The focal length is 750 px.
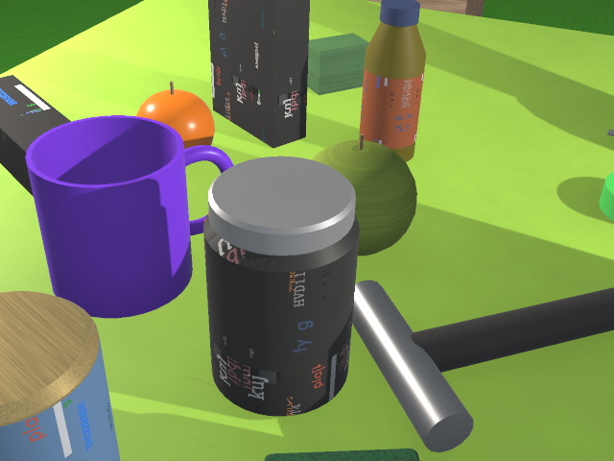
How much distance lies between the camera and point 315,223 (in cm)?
32.7

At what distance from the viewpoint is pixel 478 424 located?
389 millimetres

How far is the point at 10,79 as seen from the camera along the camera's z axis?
641 millimetres

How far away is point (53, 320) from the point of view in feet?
0.867

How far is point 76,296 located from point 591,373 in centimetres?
30.3

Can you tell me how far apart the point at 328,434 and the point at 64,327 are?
0.552 feet

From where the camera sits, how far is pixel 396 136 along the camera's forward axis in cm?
60.4

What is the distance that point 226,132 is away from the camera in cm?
66.0

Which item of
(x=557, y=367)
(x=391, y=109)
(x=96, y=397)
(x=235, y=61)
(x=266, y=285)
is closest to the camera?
(x=96, y=397)

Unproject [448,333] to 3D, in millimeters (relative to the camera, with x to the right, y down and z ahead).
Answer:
(78, 57, 409)

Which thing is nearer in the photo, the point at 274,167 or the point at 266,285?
the point at 266,285

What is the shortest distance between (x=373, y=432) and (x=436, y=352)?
0.056 meters

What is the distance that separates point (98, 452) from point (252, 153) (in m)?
0.390

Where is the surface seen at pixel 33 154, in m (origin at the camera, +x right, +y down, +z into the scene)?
(-0.159, -0.044, 0.433)

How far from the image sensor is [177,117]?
22.39 inches

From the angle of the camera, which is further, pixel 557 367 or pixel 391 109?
pixel 391 109

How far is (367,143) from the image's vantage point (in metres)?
0.491
